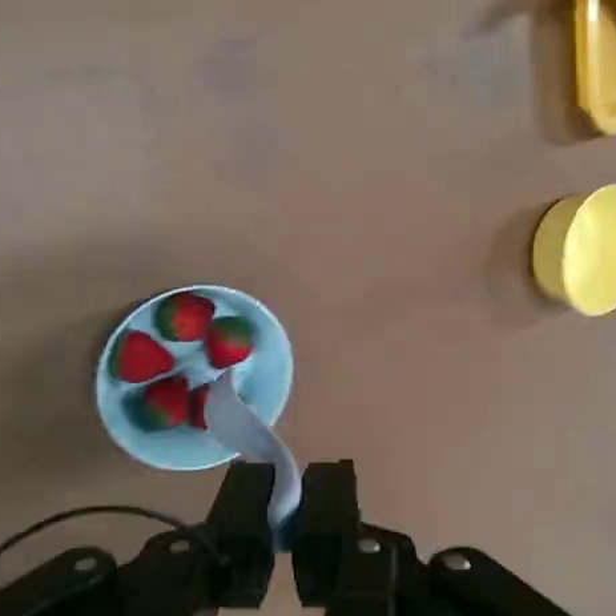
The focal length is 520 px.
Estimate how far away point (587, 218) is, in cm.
49.5
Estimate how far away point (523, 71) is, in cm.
43.7
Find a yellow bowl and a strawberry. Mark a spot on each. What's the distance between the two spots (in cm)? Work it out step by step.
Yellow bowl: pixel (591, 238), depth ≈ 50.3 cm
Strawberry: pixel (139, 358), depth ≈ 31.2 cm
Gap in the image plane ≈ 38.9 cm
Depth gap = 50.3 − 31.2 = 19.1 cm
Total distance = √(gap in the image plane² + depth gap²) = √(38.9² + 19.1²) = 43.3 cm
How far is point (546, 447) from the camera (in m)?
0.57
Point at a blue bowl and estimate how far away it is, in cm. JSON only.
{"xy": [262, 375], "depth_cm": 35.8}
